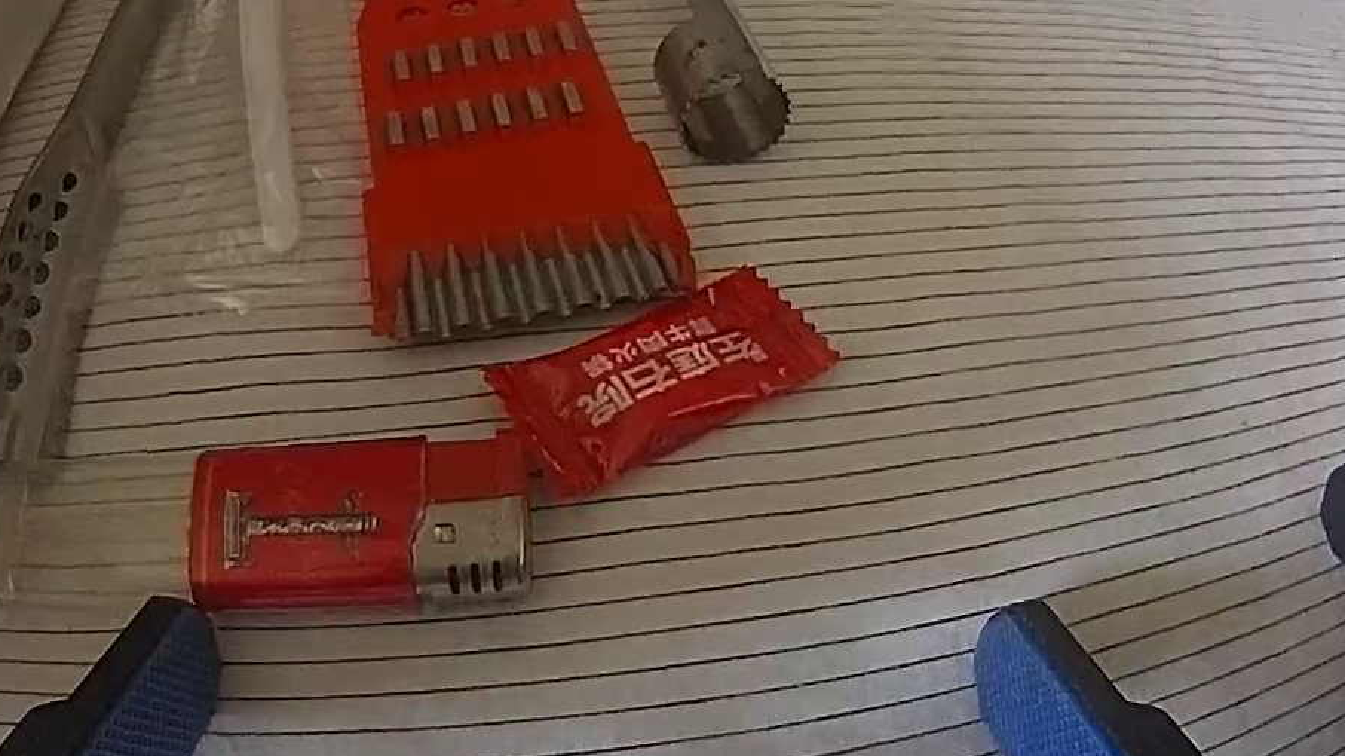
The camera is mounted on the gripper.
Input: Suppose someone at the camera is told the green-handled corer is leftward of the red grater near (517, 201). Were they told the truth?
(A) no
(B) yes
Output: A
Input: If the frame were rotated by two half-turns, where would the green-handled corer sit relative to the red grater, left or right?
(A) right
(B) left
Output: A
Input: If you pan a magnifier downward starting at the photo's top edge, which of the red sachet near (640, 388) or the green-handled corer does it pass over first?
(A) the green-handled corer
(B) the red sachet
Output: A
Input: To drag a selection box from the center of the red sachet near (640, 388) to the center of the green-handled corer in top-origin pixel coordinates, would the y displacement be negative or positive?
(A) positive
(B) negative
Output: B
